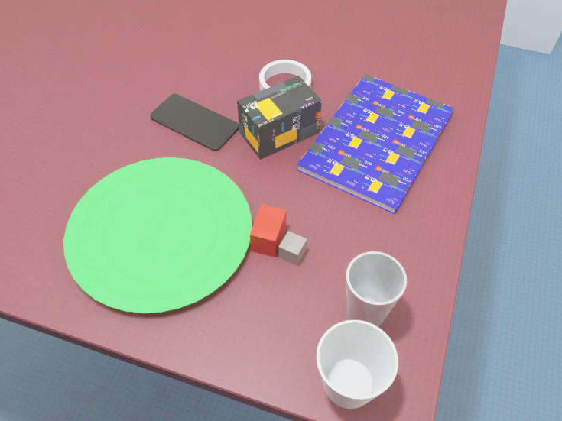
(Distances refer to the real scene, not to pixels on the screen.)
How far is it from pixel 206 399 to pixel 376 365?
87.6cm

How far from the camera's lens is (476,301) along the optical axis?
1.574 m

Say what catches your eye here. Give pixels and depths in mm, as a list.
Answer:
- cup (355, 363): 678 mm
- box (279, 116): 830 mm
- plate (157, 234): 789 mm
- cube (292, 247): 746 mm

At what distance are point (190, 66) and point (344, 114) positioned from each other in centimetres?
31.0

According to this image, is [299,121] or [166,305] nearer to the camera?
[166,305]

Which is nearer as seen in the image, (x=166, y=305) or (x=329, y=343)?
(x=329, y=343)

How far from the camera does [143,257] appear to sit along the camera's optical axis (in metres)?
0.767

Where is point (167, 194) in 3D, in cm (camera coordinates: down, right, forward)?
(-2.5, -17.5, 83.2)

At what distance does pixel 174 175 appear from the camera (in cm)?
84.5

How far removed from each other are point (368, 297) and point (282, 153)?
0.945 ft

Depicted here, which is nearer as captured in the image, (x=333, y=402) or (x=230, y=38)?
(x=333, y=402)

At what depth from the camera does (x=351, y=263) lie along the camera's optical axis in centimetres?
65.1

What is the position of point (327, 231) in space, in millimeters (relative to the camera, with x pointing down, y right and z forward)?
(31, 69, 798)

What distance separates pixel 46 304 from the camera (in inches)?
28.66

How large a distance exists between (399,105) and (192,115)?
0.357 metres

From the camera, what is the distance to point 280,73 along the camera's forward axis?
100.1cm

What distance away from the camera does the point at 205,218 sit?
0.806 meters

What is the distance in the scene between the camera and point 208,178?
33.01 inches
